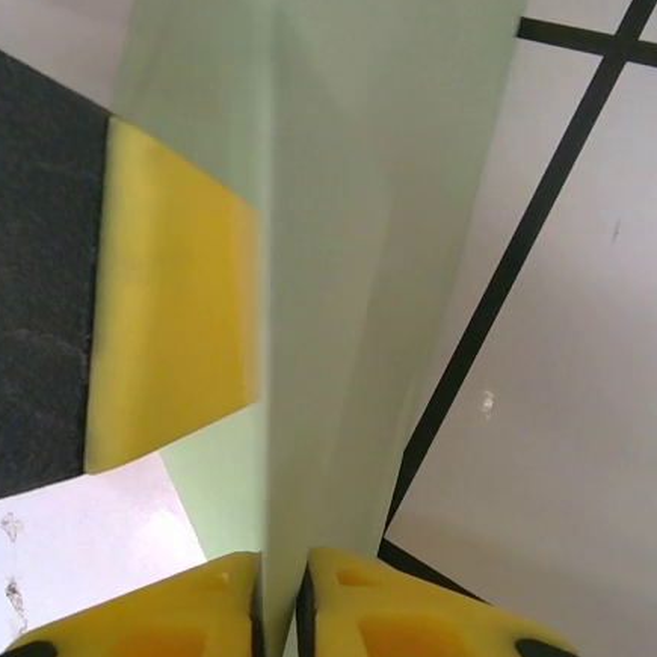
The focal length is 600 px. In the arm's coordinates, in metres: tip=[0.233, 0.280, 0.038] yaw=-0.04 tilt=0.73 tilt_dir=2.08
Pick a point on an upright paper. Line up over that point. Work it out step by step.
Upright paper: at (376, 219)
Going straight down, the gripper lands at: (333, 556)
Gap right in the image ≈ 0.011 m
Gap up in the image ≈ 0.066 m
Image right, in the arm's axes = (cos(yaw), sin(yaw)) = (cos(-0.04), sin(-0.04)) = (0.999, -0.040)
Image up, in the arm's axes = (-sin(yaw), cos(yaw)) = (0.040, 0.999)
Move = gap right × image right + gap up × image up = 0.011 × (0.999, -0.040) + 0.066 × (0.040, 0.999) = (0.014, 0.065) m
New position = tip + move = (0.233, 0.280) + (0.014, 0.065) = (0.247, 0.345) m
Distance to move = √(0.014² + 0.065²) = 0.066 m
Lined up before the move (within 0.02 m)? 0.066 ≥ 0.02, so no
